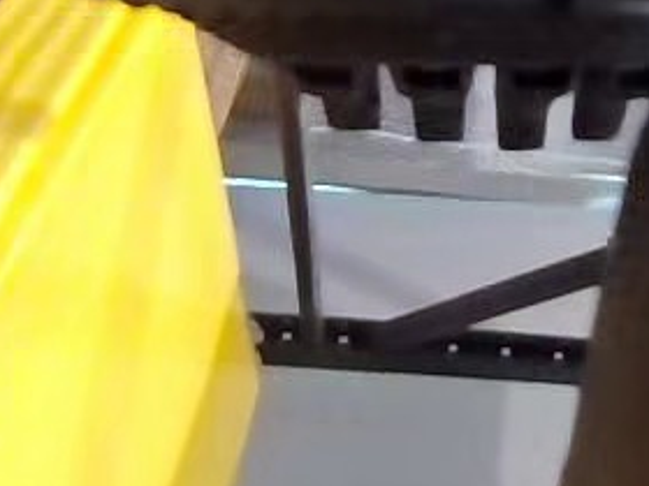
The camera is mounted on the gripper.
estimated 3D distance, the point at 35,144 to the point at 318,334 (metres):
0.469
farther one between the point at 318,334 and the point at 511,38:
point at 318,334
true distance the point at 511,38 to the point at 402,17 (metres):
0.012
the point at 633,61 depth from viewpoint (metres):
0.068
